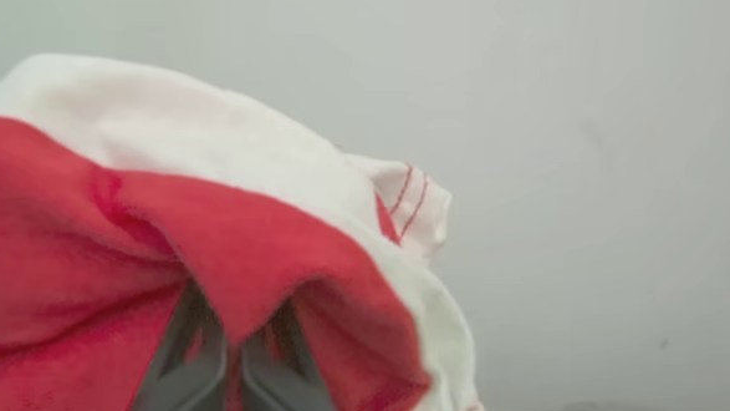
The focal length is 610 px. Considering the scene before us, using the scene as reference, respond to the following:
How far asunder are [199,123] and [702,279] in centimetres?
63.7

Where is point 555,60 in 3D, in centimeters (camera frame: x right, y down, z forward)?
(16.3, -12.7, 58.3)

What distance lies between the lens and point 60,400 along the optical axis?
9.2 cm

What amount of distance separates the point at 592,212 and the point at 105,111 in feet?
1.94

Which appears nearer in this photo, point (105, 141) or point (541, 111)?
point (105, 141)

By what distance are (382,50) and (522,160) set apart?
0.559 feet

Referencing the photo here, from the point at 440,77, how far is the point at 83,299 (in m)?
0.55

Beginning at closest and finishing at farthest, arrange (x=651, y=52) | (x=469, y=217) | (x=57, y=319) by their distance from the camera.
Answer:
(x=57, y=319) → (x=651, y=52) → (x=469, y=217)

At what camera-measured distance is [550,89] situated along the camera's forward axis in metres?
0.59

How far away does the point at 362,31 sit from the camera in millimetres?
607

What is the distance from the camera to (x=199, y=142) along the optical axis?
10.1 cm

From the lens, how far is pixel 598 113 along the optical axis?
59.4 cm

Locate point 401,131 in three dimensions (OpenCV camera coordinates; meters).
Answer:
(0.034, -0.074, 0.637)

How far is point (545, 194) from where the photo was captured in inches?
24.96

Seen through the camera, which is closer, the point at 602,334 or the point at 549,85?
the point at 549,85

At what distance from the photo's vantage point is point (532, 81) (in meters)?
0.59

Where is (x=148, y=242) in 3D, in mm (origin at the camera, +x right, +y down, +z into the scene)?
(-33, 5, 90)

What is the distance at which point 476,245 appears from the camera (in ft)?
2.19

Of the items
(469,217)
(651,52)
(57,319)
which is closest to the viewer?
(57,319)

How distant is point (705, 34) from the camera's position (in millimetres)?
553

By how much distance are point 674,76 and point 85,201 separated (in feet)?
1.89

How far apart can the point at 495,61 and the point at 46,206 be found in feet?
1.80

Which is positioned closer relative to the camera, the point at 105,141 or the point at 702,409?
the point at 105,141
